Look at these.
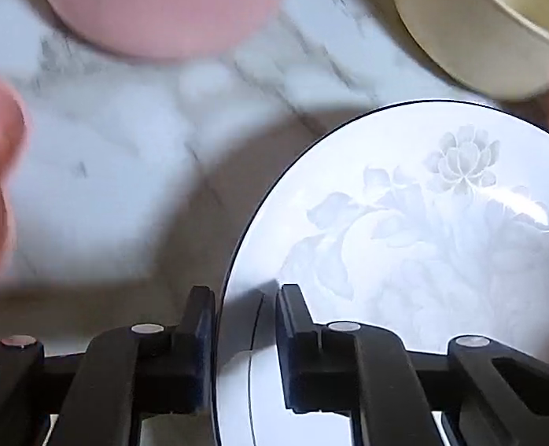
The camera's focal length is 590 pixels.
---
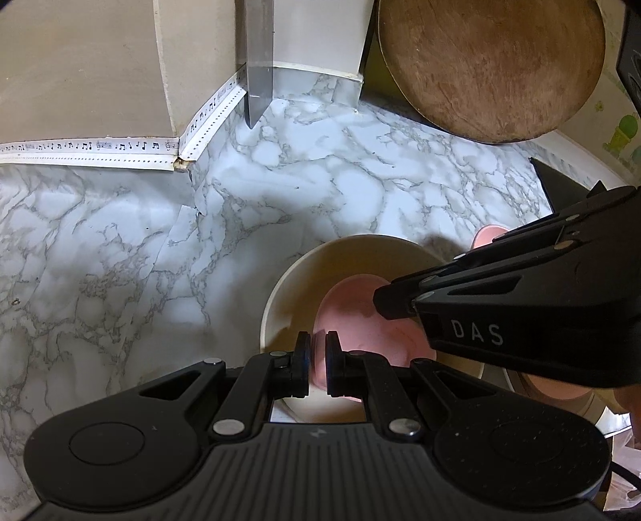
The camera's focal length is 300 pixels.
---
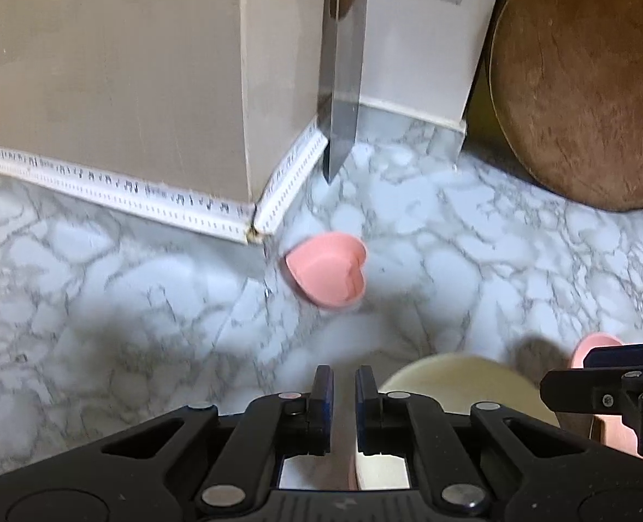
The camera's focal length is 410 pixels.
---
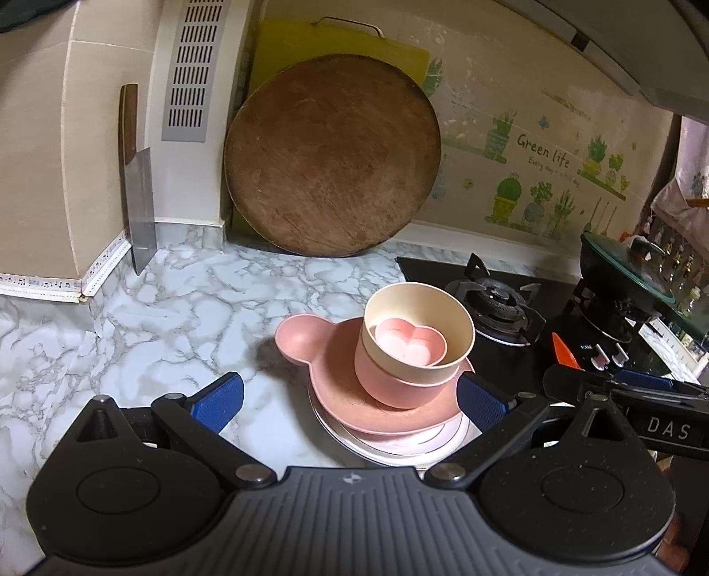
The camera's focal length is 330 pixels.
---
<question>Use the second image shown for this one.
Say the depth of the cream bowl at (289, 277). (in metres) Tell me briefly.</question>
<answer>Estimated at 0.148 m.</answer>
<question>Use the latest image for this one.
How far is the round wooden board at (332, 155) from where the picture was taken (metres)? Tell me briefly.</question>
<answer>The depth is 0.522 m.</answer>
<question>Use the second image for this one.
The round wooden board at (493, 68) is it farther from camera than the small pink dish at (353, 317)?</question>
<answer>yes</answer>
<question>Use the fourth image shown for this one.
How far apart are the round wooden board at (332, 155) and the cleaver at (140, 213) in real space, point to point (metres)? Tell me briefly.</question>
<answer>0.334 m</answer>
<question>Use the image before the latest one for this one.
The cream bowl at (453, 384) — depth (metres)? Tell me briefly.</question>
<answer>0.208 m from the camera.</answer>
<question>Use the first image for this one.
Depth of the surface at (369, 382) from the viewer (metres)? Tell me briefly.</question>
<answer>0.087 m or so.</answer>
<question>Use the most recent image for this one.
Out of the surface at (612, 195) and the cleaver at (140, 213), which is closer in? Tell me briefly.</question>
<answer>Closer: the cleaver at (140, 213)</answer>
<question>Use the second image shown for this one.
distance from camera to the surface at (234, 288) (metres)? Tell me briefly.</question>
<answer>Maybe 0.242 m.</answer>
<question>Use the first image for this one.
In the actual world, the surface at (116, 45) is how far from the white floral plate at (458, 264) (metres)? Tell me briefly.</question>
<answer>0.151 m</answer>
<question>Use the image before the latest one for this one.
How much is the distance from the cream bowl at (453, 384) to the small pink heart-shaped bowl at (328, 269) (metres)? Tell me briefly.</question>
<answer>About 0.177 m apart.</answer>
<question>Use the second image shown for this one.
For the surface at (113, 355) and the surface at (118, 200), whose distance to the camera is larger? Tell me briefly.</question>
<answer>Looks like the surface at (118, 200).</answer>
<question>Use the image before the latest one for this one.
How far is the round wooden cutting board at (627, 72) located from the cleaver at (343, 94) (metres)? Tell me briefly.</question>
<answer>Around 0.317 m, point to point.</answer>
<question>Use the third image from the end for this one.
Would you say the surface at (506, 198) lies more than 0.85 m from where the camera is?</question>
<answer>no</answer>
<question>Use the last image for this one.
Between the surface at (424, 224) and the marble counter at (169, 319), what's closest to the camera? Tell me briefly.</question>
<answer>Going with the marble counter at (169, 319).</answer>
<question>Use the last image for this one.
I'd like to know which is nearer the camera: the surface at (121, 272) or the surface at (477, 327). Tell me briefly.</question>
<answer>The surface at (121, 272) is in front.</answer>
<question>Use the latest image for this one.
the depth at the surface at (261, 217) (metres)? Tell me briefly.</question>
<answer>I'd estimate 0.559 m.</answer>
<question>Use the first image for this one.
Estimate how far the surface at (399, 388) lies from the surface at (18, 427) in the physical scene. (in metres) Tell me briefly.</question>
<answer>That's roughly 0.056 m.</answer>
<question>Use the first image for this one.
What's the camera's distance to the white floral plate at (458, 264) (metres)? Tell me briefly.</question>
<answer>Estimated at 0.216 m.</answer>
